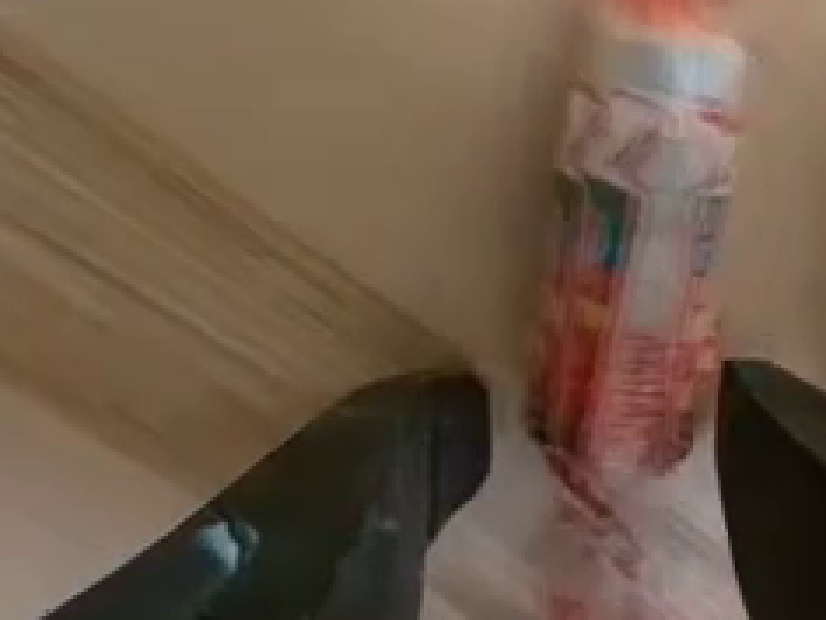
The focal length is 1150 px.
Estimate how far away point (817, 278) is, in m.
0.11
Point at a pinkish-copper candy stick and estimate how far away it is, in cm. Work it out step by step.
Pixel: (628, 271)
Endpoints: (551, 264), (714, 285)
Span in pixels = √((714 − 551)² + (285 − 264)²) = 164 px
True span ≈ 1.4 cm
Depth = focal length × true span ÷ span in pixels = 1150 × 1.4 ÷ 164 = 9.8 cm
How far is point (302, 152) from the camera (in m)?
0.10
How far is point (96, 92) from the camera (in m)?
0.09
